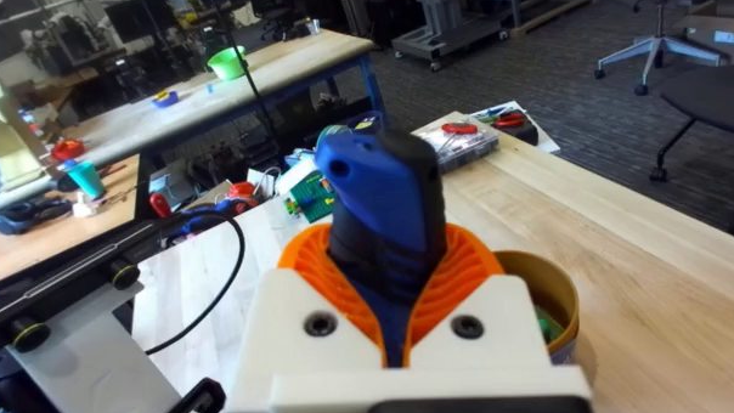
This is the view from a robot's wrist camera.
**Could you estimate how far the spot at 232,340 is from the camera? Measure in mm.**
642 millimeters, roughly.

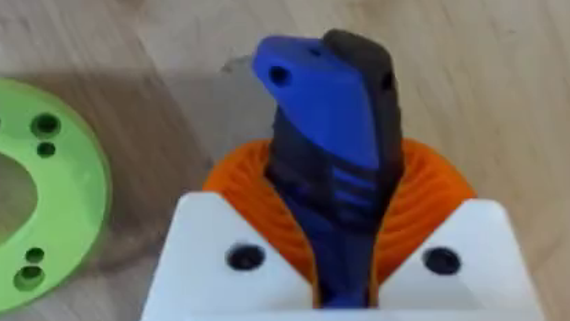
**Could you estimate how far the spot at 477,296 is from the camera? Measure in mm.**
133 millimeters, roughly.

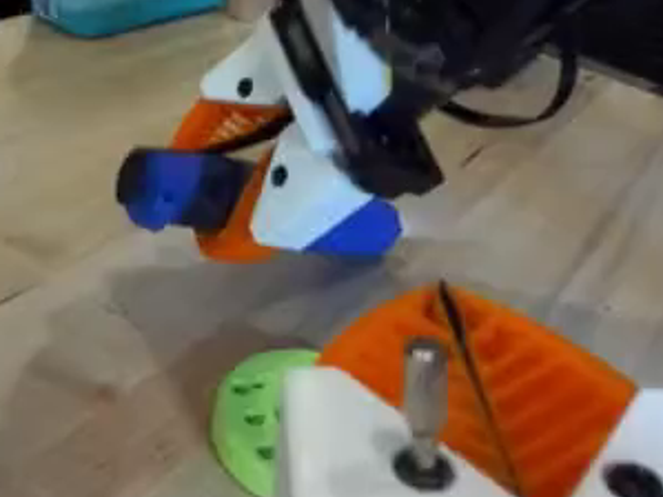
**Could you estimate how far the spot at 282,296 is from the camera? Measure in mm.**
468 millimeters, roughly.

